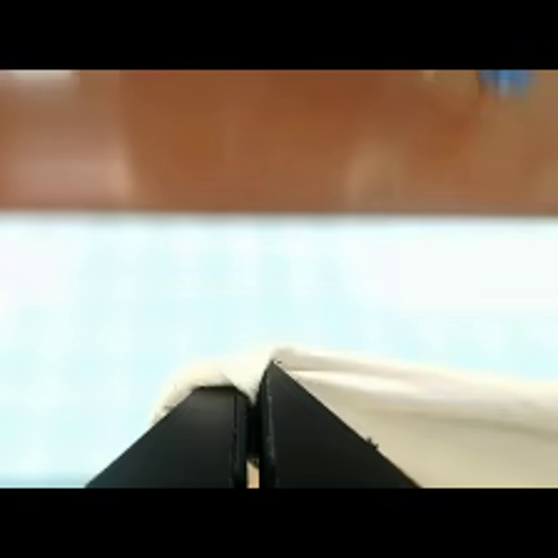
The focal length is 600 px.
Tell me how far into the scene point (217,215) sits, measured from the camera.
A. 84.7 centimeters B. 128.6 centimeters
A
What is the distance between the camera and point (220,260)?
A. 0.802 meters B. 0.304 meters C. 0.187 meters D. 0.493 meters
A
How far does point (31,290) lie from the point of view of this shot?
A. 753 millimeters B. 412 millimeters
A
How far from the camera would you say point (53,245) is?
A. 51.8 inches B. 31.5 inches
B
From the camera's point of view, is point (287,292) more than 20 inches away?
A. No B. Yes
B
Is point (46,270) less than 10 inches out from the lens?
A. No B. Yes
A
